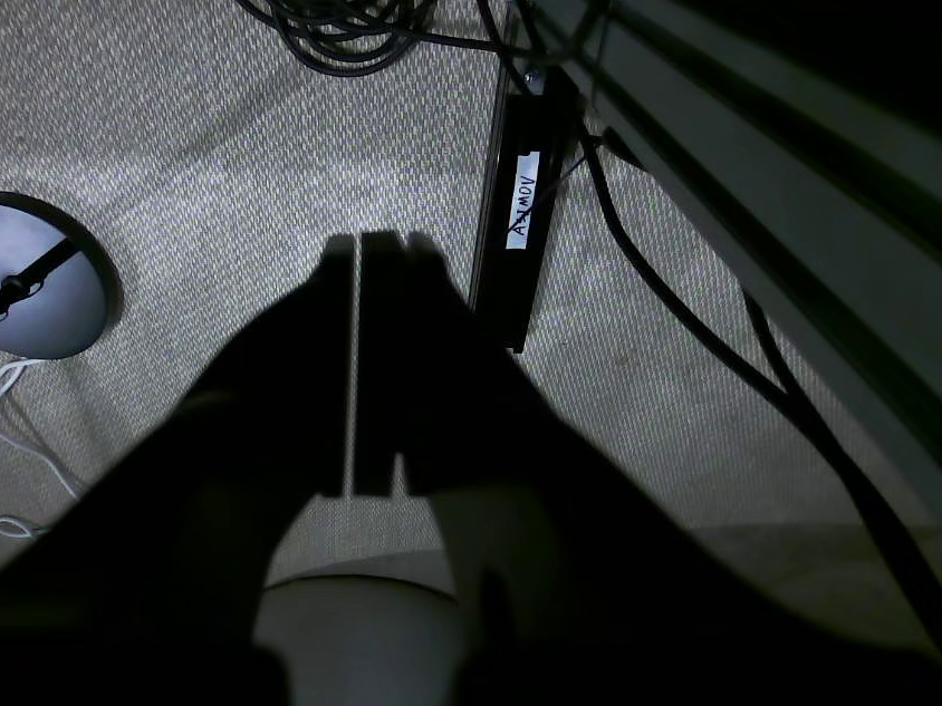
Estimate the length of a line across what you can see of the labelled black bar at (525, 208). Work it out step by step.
Physical size ≈ 10.8 cm
Edge pixels: (481, 199), (553, 214)
Size in the image = √((553 − 481)² + (214 − 199)²) = 74 px
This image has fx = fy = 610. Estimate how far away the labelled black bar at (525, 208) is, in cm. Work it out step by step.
Distance from the camera = focal length × physical size ÷ size in the image = 610 × 10.8 ÷ 74 = 89.0 cm
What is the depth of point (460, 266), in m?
1.052
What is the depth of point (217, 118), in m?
0.917
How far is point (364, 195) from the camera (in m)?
0.982
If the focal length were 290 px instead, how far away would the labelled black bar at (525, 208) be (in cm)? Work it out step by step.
Distance from the camera = focal length × physical size ÷ size in the image = 290 × 10.8 ÷ 74 = 42.3 cm
